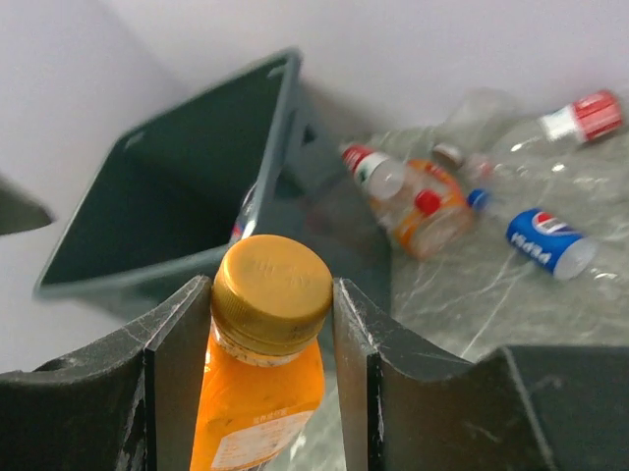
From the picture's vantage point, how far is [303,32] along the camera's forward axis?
73.9 cm

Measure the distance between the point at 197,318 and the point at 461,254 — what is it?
1.810ft

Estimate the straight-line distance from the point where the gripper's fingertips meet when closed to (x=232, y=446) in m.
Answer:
0.067

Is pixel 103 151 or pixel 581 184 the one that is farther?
pixel 103 151

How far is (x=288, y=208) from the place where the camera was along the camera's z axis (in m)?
0.381

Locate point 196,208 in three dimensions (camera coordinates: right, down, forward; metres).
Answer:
(-0.190, -0.043, 0.672)

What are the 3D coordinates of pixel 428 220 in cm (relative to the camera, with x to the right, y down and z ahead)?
(15.5, -2.1, 59.0)

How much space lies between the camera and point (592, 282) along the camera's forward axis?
0.508m

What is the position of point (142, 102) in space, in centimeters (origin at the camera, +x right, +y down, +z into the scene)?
(-38.6, -29.8, 92.8)

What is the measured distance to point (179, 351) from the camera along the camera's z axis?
0.319 feet

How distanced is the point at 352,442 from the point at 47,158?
2.894ft

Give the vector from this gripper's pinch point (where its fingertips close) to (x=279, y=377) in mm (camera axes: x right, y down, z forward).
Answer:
(1, 33, 5)

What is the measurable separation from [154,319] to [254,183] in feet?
1.787

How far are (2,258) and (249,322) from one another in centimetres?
81.4

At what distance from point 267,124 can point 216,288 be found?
1.438 feet

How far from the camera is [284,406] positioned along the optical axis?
0.157 metres

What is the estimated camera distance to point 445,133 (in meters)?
0.684

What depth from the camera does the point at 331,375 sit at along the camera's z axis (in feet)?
1.941

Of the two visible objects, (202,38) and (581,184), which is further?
(202,38)

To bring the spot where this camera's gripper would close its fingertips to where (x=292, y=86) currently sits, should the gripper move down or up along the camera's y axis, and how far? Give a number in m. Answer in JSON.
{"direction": "up", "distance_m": 0.165}

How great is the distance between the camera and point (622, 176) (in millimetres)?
560

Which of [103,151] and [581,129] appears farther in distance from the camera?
[103,151]

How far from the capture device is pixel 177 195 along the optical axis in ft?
2.118

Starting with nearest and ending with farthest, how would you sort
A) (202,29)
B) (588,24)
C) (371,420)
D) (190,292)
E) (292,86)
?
(371,420), (190,292), (292,86), (588,24), (202,29)

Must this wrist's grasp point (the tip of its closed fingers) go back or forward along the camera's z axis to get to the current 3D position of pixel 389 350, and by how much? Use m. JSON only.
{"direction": "back", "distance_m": 0.067}

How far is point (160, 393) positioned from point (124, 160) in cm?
57.3

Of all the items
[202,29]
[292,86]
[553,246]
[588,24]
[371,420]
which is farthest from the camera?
[202,29]
